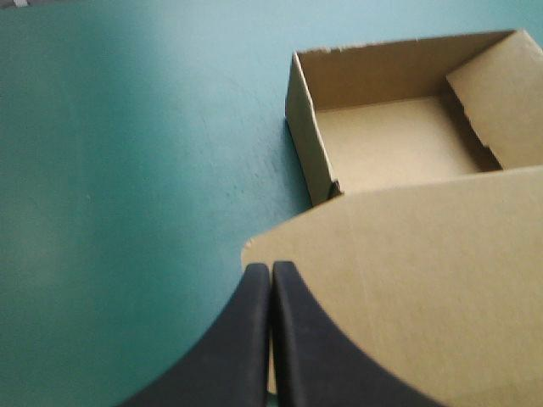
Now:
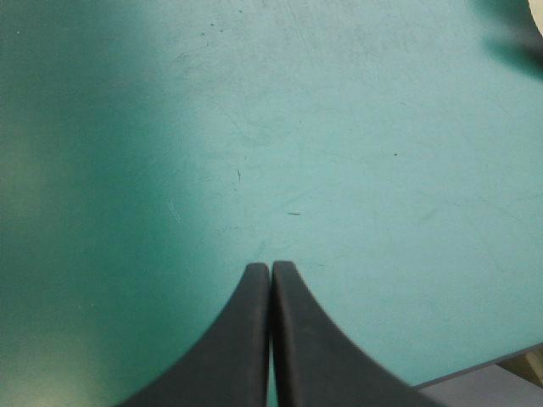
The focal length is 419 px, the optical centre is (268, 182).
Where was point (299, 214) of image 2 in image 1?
hidden
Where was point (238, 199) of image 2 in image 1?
hidden
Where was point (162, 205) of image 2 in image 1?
[196, 340]
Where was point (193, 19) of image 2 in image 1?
[220, 183]
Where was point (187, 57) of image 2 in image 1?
[215, 213]
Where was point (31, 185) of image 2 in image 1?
[97, 324]
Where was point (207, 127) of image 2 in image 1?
[231, 272]
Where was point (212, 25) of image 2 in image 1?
[235, 187]
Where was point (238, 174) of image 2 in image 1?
hidden
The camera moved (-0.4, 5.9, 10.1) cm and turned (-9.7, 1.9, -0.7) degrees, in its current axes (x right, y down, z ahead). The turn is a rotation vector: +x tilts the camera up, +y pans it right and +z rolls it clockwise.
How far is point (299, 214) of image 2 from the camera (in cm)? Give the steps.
Match in image 1: hidden, so can't triangulate
Depth by eye ≈ 30.0 cm
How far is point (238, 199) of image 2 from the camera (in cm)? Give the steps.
Match in image 1: hidden, so can't triangulate
Depth by eye ≈ 30.2 cm
